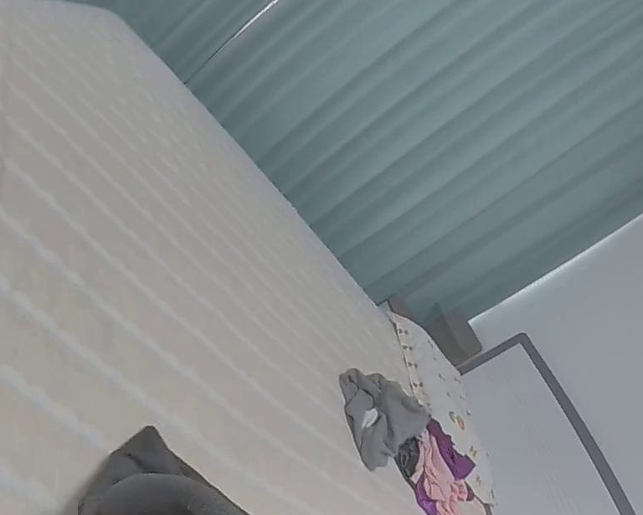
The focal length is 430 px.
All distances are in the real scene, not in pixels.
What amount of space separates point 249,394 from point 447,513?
26.60 inches

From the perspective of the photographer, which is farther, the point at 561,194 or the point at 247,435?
the point at 561,194

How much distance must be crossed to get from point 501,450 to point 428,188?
110.5cm

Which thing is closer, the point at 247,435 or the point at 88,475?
the point at 88,475

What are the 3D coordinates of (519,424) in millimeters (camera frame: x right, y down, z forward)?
(774, 603, 1522)

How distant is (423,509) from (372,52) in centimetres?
156.0

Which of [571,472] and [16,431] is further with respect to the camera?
[571,472]

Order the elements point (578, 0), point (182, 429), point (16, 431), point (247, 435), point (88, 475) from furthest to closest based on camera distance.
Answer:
point (578, 0), point (247, 435), point (182, 429), point (88, 475), point (16, 431)

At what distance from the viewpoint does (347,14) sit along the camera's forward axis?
158.6cm

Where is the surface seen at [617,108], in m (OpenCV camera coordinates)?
(1.320, -0.701, 1.766)

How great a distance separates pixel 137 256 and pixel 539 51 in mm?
1808

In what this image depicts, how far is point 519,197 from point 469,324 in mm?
668

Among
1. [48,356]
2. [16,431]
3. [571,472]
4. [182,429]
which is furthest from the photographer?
[571,472]

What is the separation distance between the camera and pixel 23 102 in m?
0.53

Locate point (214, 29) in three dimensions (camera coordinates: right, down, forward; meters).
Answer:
(-0.380, -0.885, 1.573)

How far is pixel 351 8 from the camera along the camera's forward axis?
157.9 cm

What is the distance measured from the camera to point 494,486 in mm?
1370

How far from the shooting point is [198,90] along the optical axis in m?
1.67

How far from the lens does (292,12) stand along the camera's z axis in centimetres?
156.9

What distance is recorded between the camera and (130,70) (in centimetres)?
100.9

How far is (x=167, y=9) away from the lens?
1.52 meters

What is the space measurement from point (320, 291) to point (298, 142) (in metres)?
0.83

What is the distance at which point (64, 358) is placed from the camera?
0.34 m
